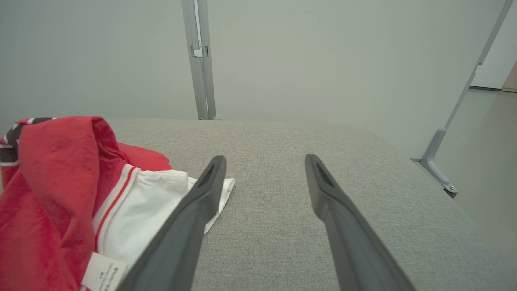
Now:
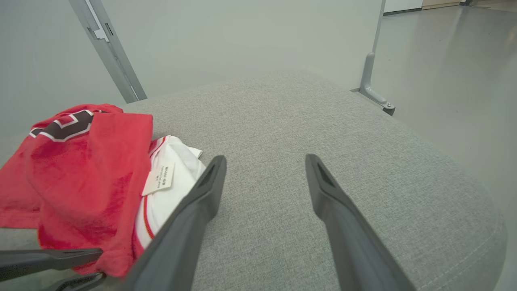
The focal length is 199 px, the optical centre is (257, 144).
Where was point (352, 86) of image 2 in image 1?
[414, 155]
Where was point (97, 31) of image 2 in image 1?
[196, 50]
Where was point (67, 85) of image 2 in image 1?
[156, 86]
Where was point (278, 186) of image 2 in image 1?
hidden
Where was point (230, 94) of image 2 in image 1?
[301, 141]
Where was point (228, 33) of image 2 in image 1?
[306, 78]
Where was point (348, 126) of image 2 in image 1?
[424, 219]
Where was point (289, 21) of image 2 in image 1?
[366, 80]
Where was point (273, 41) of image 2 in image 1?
[345, 94]
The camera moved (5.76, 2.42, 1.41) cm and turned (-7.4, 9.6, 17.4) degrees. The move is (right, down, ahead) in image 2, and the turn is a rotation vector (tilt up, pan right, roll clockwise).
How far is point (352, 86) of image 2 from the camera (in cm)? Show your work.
Match in image 1: (414, 155)
Lens distortion: small
Corrected for the turn = (414, 155) rotated by (7.4, -9.6, -17.4) degrees = (361, 91)
Disparity in x = 361 - 352 = 9 px, too small to triangulate
Estimated depth ~ 90.2 cm
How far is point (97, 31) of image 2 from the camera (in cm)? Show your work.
Match in image 1: (196, 50)
Lens distortion: too large to triangulate
Estimated depth ~ 49.4 cm
